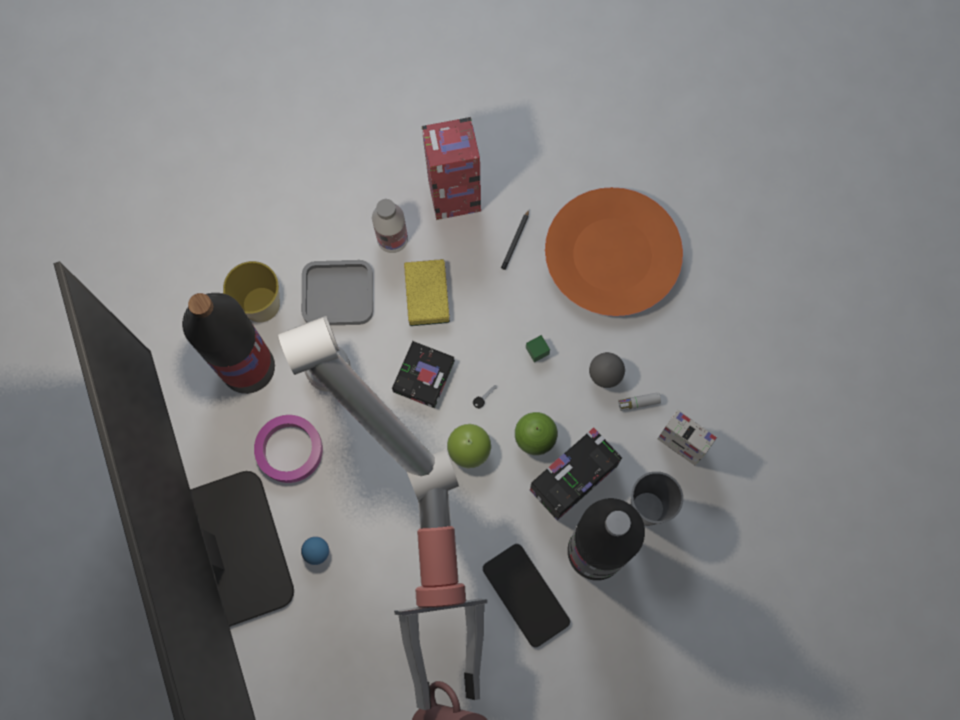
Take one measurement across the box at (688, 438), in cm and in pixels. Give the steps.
Real span ≈ 7.0 cm
Opposite edges: (667, 424), (706, 451)
Span in pixels = √((706 − 667)² + (451 − 424)²) = 47 px
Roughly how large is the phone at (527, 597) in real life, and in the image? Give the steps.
Real span ≈ 14.6 cm
Opposite edges: (498, 554), (553, 636)
Span in pixels = √((553 − 498)² + (636 − 554)²) = 99 px
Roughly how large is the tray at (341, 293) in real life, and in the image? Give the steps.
Real span ≈ 11.6 cm
Opposite edges: (301, 293), (372, 293)
Span in pixels = 372 − 301 = 71 px
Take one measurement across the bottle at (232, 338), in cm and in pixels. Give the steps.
Real span ≈ 8.4 cm
Opposite edges: (203, 358), (253, 325)
Span in pixels = √((253 − 203)² + (358 − 325)²) = 60 px
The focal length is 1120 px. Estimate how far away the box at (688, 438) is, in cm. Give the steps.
Depth = focal length × real span / span in pixels = 1120 × 7.0 / 47 = 166.8 cm
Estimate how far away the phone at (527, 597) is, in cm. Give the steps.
Depth = focal length × real span / span in pixels = 1120 × 14.6 / 99 = 165.2 cm
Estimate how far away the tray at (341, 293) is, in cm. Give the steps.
Depth = focal length × real span / span in pixels = 1120 × 11.6 / 71 = 183.0 cm
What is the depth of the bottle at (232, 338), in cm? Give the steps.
Depth = focal length × real span / span in pixels = 1120 × 8.4 / 60 = 156.8 cm
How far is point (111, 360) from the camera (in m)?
1.386
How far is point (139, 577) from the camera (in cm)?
119.8
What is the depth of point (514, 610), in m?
1.671
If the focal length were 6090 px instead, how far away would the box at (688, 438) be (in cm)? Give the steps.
Depth = focal length × real span / span in pixels = 6090 × 7.0 / 47 = 907.0 cm
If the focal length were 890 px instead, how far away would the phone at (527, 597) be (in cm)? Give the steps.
Depth = focal length × real span / span in pixels = 890 × 14.6 / 99 = 131.3 cm
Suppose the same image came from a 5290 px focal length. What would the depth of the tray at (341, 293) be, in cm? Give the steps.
Depth = focal length × real span / span in pixels = 5290 × 11.6 / 71 = 864.3 cm
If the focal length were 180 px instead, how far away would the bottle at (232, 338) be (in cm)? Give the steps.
Depth = focal length × real span / span in pixels = 180 × 8.4 / 60 = 25.2 cm
